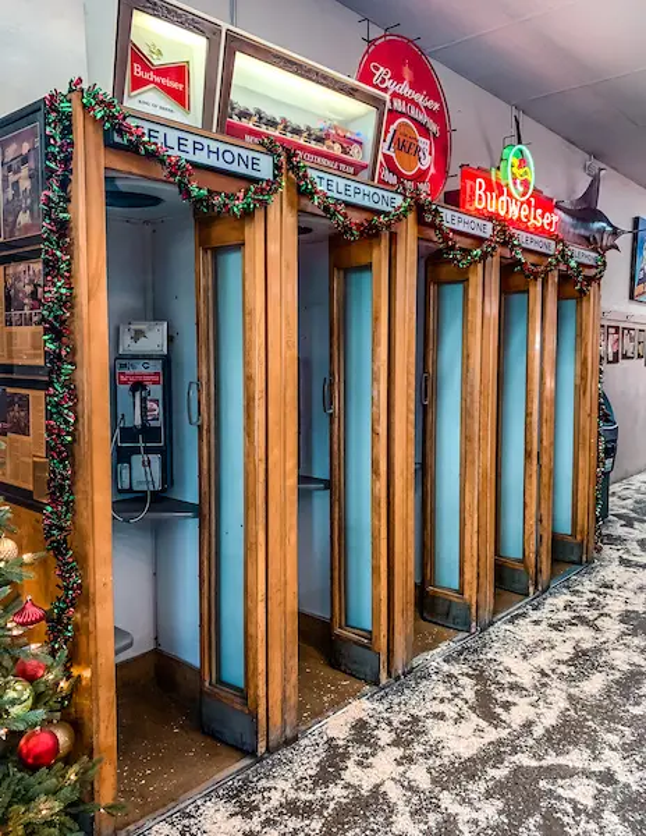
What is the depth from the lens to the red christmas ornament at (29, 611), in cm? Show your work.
Edge pixels: (37, 604), (18, 626)
True size across the view: about 10.1 cm
Size in the image = sqrt((37 - 18)^2 + (626 - 604)^2) = 29 px
Focal length: about 690 px
Distance from the camera = focal length * true size / size in the image = 690 * 10.1 / 29 = 240.3 cm
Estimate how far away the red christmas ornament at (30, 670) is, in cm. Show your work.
Edge pixels: (14, 670), (46, 670)
True size across the view: about 10.6 cm
Size in the image = 46 - 14 = 32 px
Distance from the camera = focal length * true size / size in the image = 690 * 10.6 / 32 = 228.6 cm
